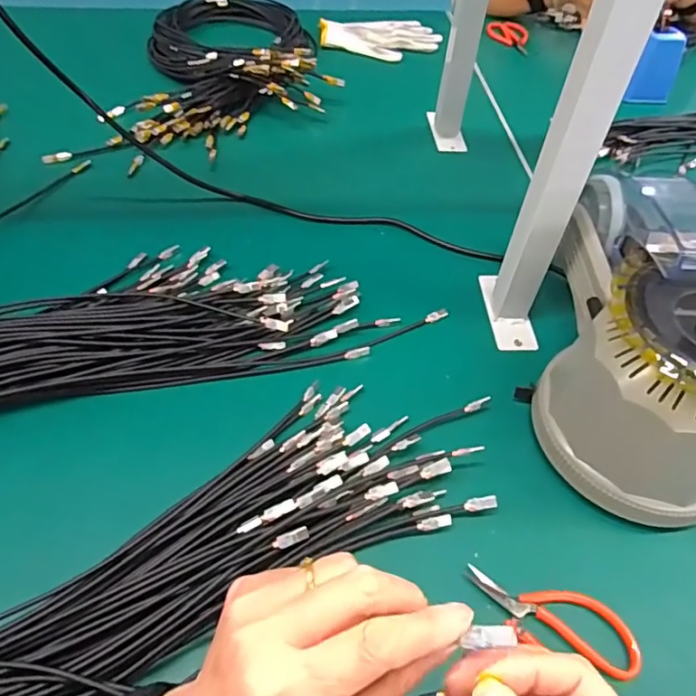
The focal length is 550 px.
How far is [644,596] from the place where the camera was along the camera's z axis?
0.38 m

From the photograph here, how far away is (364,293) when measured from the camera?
547mm

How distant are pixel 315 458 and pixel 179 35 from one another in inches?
30.48

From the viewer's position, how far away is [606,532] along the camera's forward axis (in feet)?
1.34

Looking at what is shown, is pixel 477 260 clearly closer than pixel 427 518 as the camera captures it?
No

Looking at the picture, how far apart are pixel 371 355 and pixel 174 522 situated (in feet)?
0.70

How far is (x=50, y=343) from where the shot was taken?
479 millimetres

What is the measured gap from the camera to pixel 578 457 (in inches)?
16.01

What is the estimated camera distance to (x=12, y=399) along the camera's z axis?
1.476ft

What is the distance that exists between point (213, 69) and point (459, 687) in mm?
816

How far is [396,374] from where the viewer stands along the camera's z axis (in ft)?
1.60

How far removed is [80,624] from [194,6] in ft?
3.18

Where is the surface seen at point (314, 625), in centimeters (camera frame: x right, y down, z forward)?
(-1.2, 10.0, 20.2)

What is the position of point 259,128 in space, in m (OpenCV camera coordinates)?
(-0.117, -0.294, 0.742)

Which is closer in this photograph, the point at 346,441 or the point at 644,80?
the point at 346,441

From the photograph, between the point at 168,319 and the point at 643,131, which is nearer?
the point at 168,319

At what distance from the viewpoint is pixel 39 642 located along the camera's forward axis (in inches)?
13.16

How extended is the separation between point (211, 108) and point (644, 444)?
0.67 metres

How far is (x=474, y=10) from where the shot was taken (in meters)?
0.62

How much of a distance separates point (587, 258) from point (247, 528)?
345 millimetres

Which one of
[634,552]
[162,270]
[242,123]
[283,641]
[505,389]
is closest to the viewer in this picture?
[283,641]

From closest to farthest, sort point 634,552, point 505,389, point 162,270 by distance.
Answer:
point 634,552
point 505,389
point 162,270

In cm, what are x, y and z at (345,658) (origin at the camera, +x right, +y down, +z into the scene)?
(-0.1, 10.7, 19.1)
